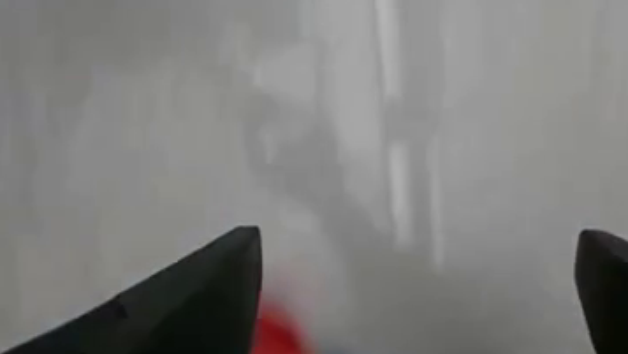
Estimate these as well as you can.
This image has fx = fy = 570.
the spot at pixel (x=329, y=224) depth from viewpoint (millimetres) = 268
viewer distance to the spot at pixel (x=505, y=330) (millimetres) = 322
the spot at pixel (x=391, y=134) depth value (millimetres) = 258
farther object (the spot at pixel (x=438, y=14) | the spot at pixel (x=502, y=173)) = spot at pixel (x=502, y=173)
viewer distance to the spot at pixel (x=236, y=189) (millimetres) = 251
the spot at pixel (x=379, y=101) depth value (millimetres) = 251
